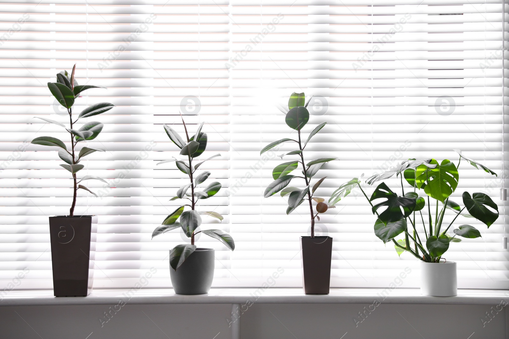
Prompt: Tell me if the white round pot located at (439, 279) is wider than 0.1 metres.
Response: Yes

Prompt: the gray ceramic pot located at (194, 273), width
Response: 0.20 metres

Prompt: How far does the plant stem located at (73, 162) sit from the gray ceramic pot located at (194, 273)?
Response: 0.61 metres

Prompt: Ignore everything else; how wide is the brown square planter located at (73, 254)?
Response: 0.16 metres

Prompt: Need the brown square planter located at (73, 254)'s length.
Response: 0.30 metres

